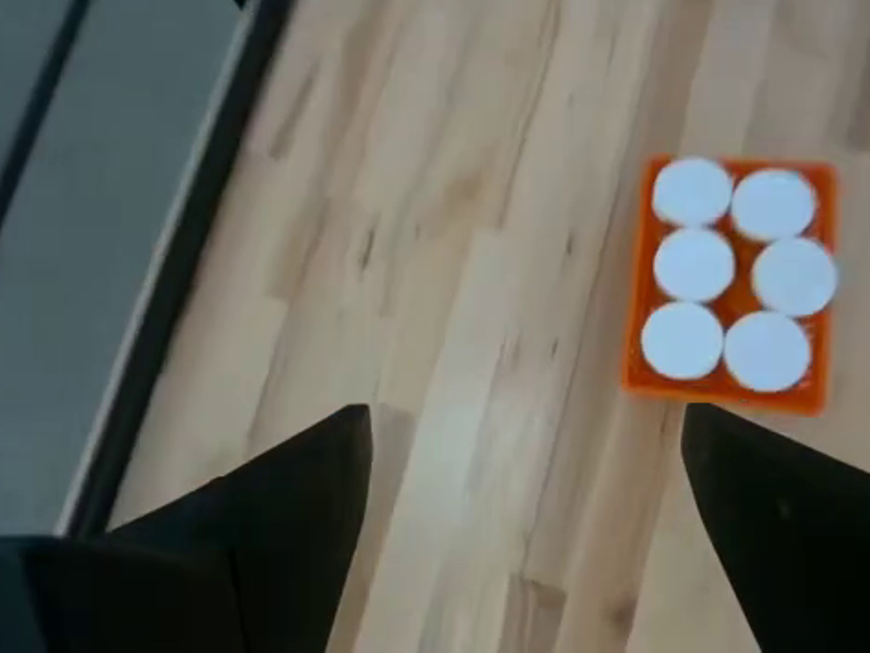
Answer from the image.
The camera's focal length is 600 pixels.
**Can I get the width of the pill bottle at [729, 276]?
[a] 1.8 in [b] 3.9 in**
a

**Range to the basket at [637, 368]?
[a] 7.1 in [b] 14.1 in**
b

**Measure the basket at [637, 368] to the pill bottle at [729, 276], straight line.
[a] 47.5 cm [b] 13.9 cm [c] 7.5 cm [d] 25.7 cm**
c

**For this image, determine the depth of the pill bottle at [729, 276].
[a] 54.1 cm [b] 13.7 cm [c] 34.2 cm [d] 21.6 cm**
c

